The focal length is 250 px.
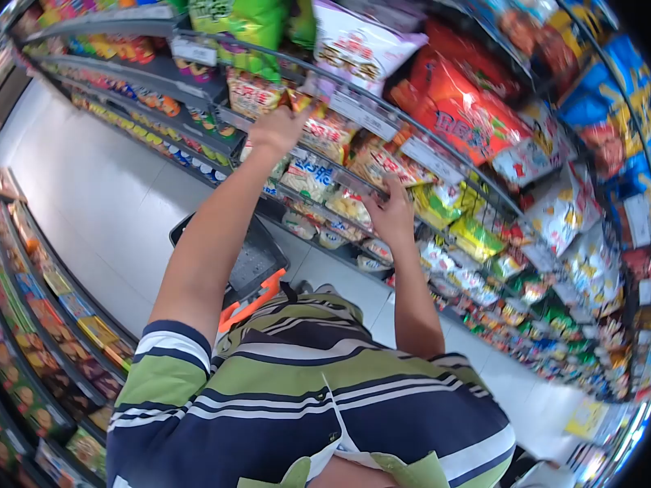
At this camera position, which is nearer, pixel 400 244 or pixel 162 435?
pixel 162 435

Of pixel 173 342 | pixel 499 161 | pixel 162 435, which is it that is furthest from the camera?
pixel 499 161

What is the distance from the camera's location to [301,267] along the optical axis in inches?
60.76

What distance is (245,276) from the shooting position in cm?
146.0

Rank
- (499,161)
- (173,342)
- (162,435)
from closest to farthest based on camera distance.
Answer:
(162,435), (173,342), (499,161)

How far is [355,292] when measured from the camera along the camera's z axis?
182.8cm

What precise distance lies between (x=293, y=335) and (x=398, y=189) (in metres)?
0.33

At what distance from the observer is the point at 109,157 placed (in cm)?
142.5

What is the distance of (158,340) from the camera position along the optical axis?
191 millimetres

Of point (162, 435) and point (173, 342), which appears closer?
point (162, 435)

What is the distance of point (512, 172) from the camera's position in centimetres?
36.3

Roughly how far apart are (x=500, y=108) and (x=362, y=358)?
14.46 inches

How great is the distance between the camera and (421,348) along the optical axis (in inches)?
16.71

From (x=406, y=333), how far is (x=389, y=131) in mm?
353

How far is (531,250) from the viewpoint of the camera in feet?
1.17

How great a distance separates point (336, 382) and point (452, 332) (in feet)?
6.01

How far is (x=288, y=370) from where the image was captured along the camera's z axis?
26.1cm

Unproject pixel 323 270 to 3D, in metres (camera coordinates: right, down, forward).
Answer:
(-0.012, 0.165, 1.588)

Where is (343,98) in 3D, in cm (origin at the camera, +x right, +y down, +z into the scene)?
(2.8, -19.7, 29.9)

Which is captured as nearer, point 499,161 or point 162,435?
point 162,435

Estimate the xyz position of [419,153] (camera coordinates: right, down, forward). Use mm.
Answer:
(139, -131, 330)

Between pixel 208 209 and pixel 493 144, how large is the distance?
0.39 meters

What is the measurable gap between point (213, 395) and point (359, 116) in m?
0.38
